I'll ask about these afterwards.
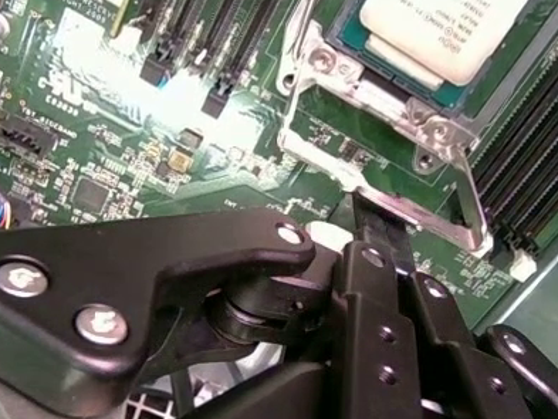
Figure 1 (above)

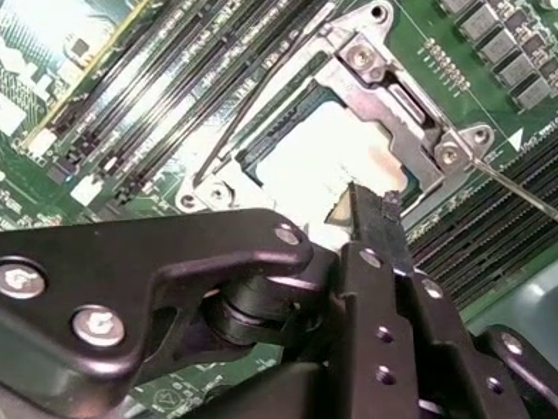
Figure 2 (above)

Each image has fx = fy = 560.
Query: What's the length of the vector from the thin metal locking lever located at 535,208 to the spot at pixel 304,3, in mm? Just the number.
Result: 112
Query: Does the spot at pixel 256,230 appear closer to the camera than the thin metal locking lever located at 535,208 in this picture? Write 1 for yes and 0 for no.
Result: 1
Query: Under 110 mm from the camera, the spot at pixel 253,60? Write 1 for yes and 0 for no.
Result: 0
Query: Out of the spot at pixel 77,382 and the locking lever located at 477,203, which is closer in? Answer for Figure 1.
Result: spot at pixel 77,382
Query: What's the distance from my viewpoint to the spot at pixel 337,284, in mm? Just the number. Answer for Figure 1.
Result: 111
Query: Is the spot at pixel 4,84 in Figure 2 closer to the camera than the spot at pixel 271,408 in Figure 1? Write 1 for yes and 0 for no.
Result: 0
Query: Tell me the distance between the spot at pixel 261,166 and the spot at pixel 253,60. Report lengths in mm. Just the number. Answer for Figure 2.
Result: 35
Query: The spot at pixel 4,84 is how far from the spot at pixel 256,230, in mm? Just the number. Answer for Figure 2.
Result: 134
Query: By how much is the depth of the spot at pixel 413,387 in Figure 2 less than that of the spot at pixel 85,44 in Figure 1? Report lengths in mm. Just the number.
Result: 112
